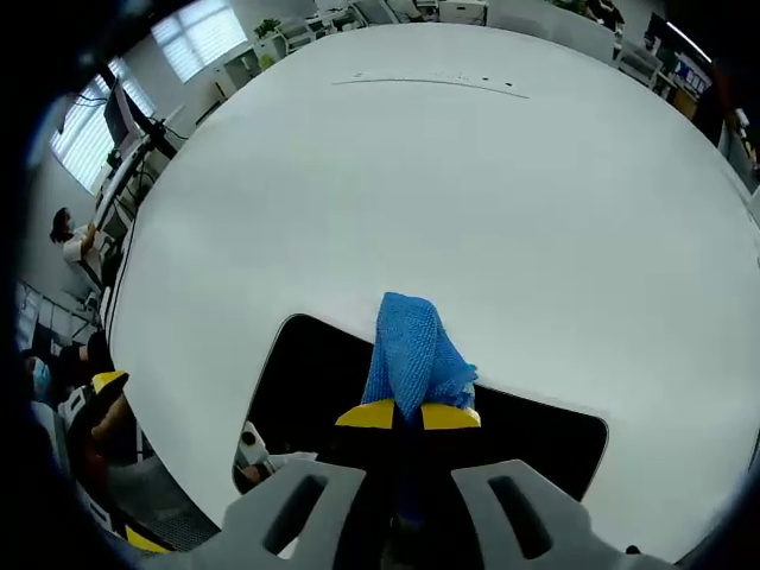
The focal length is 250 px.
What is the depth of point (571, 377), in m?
0.112
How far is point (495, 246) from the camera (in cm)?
14.9
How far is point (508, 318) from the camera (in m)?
0.132
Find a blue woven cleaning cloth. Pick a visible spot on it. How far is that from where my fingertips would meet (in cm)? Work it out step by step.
Where the fingertips would meet: at (413, 390), depth ≈ 12.8 cm
Blue woven cleaning cloth: at (418, 367), depth ≈ 10.1 cm
Ahead = object depth − fingertip depth = 10.1 − 12.8 = -2.7 cm
Right of the fingertips ≈ 0.0 cm
Down from the fingertips ≈ -2.2 cm
Straight-line distance = √(ahead² + right² + down²) = √((-2.7)² + 0.0² + (-2.2)²) = 3.5 cm
